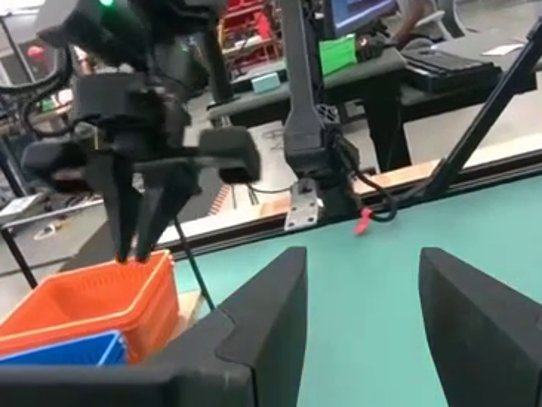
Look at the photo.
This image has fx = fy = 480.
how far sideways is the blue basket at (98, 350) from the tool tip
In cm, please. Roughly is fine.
Left: 20 centimetres.

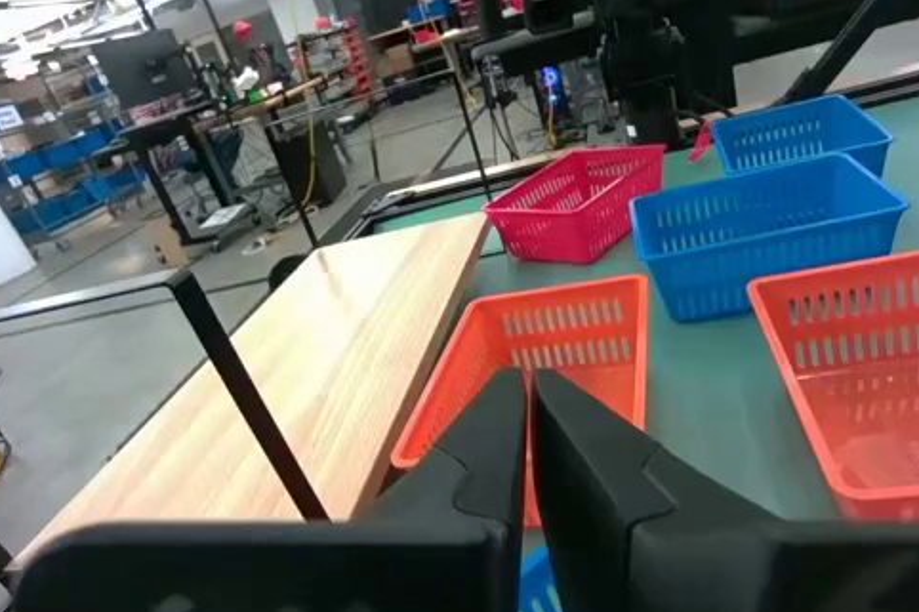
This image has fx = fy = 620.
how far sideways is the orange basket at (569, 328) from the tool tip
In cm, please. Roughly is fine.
Right: 6 centimetres.

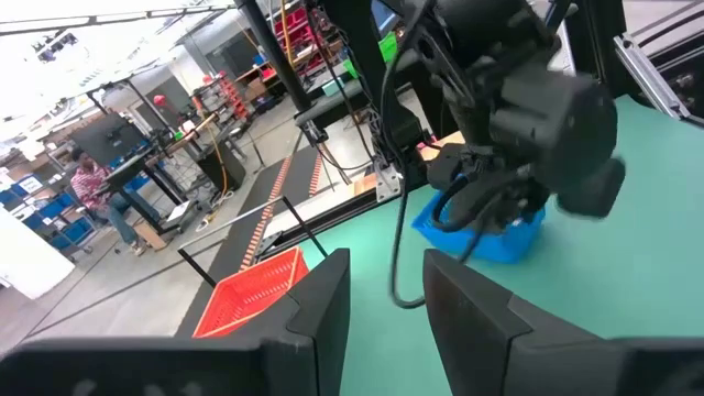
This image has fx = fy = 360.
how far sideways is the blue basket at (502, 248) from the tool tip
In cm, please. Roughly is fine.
Right: 16 centimetres.

